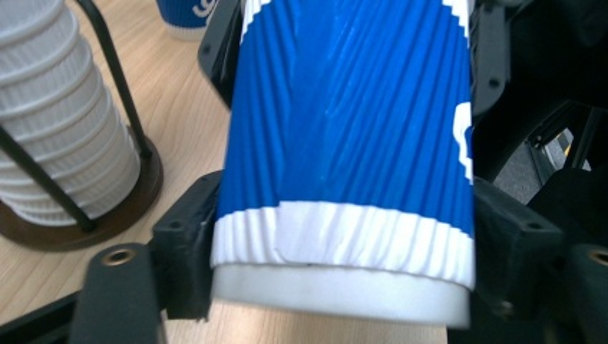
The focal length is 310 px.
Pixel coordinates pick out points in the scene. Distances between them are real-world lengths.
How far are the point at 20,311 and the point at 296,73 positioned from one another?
0.718 feet

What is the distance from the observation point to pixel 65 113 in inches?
5.83

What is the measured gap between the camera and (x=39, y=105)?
135 mm

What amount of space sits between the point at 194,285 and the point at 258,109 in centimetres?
4.1

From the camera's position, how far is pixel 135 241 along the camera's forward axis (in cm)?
20.7

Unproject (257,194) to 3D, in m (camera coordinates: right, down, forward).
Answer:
(-0.009, 0.004, 0.059)

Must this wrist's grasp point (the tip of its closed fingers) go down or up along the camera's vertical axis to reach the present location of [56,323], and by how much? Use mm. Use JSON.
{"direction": "down", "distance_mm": 22}

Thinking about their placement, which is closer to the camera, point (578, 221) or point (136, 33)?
point (578, 221)

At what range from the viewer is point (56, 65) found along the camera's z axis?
0.14 m

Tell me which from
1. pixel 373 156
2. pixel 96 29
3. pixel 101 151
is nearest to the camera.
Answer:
pixel 373 156

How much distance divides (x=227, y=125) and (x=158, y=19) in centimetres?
19.6

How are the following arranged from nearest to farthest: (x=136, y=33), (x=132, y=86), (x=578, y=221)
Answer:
(x=578, y=221) < (x=132, y=86) < (x=136, y=33)

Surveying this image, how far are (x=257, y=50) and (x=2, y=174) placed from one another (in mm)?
167

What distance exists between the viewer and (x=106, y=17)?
355mm

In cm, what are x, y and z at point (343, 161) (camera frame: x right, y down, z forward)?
(0.7, -0.2, 5.6)

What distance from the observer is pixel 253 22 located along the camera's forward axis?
6.8 cm

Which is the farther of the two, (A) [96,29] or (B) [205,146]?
(B) [205,146]

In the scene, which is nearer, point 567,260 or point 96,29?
point 567,260

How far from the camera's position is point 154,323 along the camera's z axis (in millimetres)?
48

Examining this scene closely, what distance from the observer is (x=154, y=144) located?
0.792 ft

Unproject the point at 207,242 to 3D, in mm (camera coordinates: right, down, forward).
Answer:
(-22, 16, 71)

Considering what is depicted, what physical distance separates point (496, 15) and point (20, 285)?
27.4cm

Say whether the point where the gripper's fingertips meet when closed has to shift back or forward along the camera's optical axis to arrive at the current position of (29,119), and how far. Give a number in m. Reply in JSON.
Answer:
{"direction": "forward", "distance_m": 0.023}

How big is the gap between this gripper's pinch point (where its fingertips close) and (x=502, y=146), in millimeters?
441

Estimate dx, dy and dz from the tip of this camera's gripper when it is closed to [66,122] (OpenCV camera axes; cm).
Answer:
(-12.5, -3.2, 3.6)

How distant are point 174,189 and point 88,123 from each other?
0.08 metres

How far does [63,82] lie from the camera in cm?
14.1
